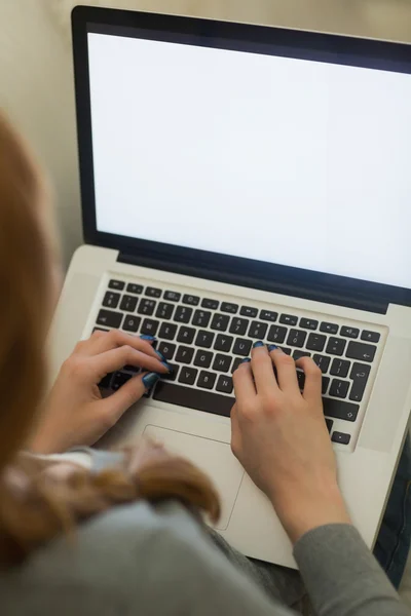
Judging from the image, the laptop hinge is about 27.0 centimeters long.
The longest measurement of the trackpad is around 10.5 centimeters.
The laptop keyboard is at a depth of 104.5 centimeters.
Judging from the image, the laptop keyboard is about 27.0 centimeters long.
